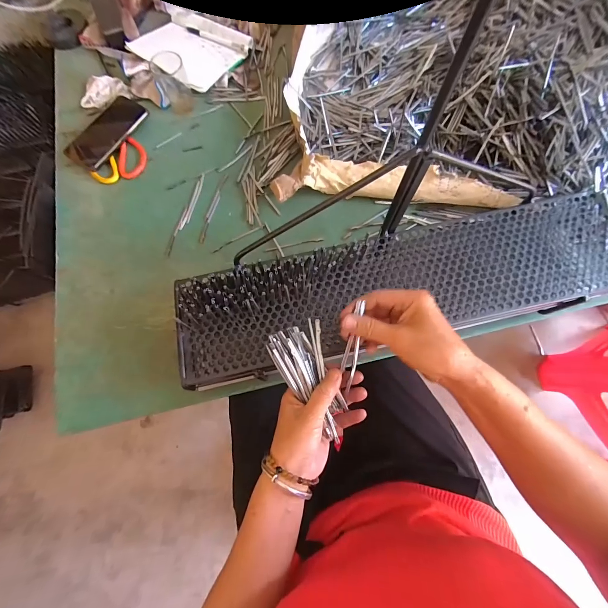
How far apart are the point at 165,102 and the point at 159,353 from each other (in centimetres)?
50.2

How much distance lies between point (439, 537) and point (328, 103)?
26.30 inches

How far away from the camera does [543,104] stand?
0.462 m

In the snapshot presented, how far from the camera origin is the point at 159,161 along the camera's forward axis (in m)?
0.565

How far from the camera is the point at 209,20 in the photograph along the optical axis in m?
0.635

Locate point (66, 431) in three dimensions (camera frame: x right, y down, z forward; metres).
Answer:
(-0.335, 0.181, 0.413)

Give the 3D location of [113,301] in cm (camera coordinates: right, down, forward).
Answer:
(-31.8, -0.4, 48.7)

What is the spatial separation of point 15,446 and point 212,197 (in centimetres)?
115.8

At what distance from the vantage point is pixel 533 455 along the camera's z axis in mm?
269

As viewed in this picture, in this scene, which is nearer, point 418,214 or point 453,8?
point 418,214

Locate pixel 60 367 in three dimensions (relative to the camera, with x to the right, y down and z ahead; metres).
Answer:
(-0.377, 0.098, 0.454)

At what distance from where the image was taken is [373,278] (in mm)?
390

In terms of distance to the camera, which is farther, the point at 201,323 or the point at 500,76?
the point at 500,76

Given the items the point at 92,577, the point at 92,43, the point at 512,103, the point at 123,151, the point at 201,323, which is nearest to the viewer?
the point at 201,323

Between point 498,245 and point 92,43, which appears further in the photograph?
point 92,43

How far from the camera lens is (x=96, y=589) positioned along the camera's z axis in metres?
0.892

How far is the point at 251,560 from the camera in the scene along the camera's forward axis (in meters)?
0.273

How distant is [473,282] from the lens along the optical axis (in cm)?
38.1

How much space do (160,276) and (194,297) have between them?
0.585 ft

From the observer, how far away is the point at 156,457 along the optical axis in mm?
994

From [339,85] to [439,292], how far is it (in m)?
0.492

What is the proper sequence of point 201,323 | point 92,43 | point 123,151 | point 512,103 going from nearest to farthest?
point 201,323 → point 512,103 → point 123,151 → point 92,43

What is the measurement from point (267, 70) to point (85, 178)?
425mm
